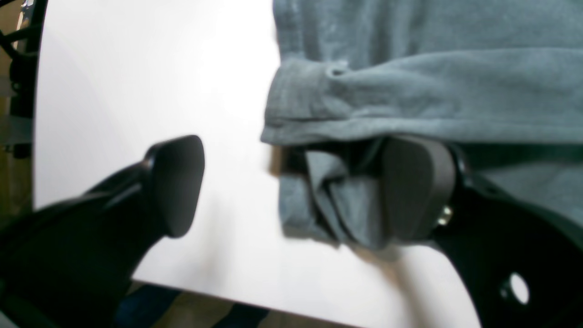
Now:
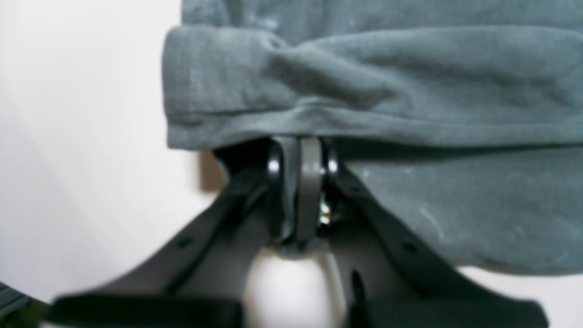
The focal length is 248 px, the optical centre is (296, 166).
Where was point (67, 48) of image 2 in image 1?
[161, 89]
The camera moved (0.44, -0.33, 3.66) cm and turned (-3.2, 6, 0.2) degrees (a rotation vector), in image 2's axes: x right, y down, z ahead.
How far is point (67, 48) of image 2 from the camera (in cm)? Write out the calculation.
In image 1: (161, 89)
Lens distortion: small
Without the rotation = (161, 89) rotated by (3.2, -6, -0.2) degrees = (122, 68)
Disparity in x = 122 - 67 = 55 px
Pixels from centre = 122 - 296 = -174 px
Depth = (focal length * move right - pixels from centre * move ahead) / disparity = (248 * 0.44 - (-174) * 3.66) / 55 = (109.12 - (-636.84)) / 55 = 745.96 / 55 = 13.6 cm
